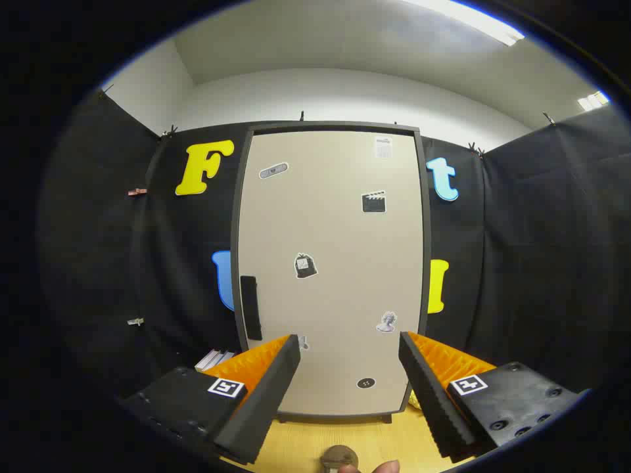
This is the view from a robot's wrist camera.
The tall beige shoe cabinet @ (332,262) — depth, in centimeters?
36.0 cm or so.
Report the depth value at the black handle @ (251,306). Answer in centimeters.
It's 36.9 cm away.
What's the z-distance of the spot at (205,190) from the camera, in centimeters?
Roughly 86.2 cm from the viewpoint.
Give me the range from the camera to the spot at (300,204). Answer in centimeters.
I'd estimate 37.7 cm.
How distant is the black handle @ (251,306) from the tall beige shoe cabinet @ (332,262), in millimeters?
About 178 mm.
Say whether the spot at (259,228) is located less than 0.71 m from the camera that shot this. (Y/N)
Y
